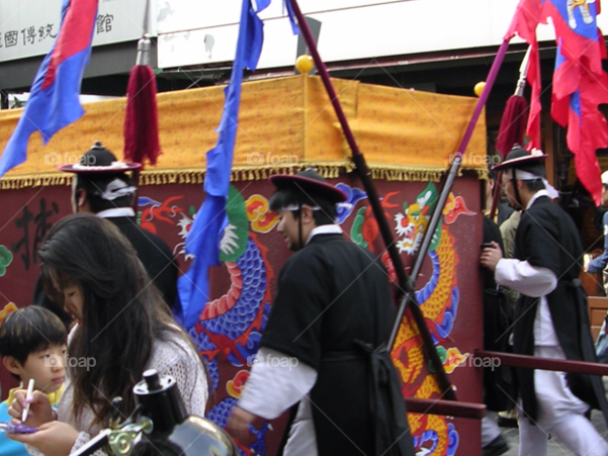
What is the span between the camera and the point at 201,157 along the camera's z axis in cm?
470

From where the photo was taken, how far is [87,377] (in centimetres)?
227

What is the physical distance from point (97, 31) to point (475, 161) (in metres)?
9.56

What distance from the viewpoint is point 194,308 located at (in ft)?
13.6

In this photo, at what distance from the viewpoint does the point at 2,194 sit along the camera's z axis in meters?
5.86

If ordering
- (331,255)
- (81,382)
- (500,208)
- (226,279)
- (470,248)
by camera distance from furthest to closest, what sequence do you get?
(500,208) → (470,248) → (226,279) → (331,255) → (81,382)

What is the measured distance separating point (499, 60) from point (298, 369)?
98.2 inches

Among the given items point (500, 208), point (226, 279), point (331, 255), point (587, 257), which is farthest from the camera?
point (587, 257)

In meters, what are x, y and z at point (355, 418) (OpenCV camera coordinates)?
(0.20, 0.76, 3.70)

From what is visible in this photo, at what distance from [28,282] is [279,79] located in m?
2.29

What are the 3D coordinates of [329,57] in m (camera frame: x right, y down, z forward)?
(0.33, -2.24, 12.07)

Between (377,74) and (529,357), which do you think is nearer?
(529,357)

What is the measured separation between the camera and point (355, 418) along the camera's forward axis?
12.1 ft

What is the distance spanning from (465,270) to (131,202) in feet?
6.90

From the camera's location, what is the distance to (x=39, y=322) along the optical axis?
328cm

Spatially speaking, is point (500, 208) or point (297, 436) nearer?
point (297, 436)

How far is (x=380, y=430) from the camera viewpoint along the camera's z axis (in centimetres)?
368

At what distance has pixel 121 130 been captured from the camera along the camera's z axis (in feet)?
16.6

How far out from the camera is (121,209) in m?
4.36

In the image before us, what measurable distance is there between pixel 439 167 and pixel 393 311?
1498 mm

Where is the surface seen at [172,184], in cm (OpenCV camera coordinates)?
(-69, -23, 480)

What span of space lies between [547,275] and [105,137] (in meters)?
2.66

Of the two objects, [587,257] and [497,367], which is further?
[587,257]
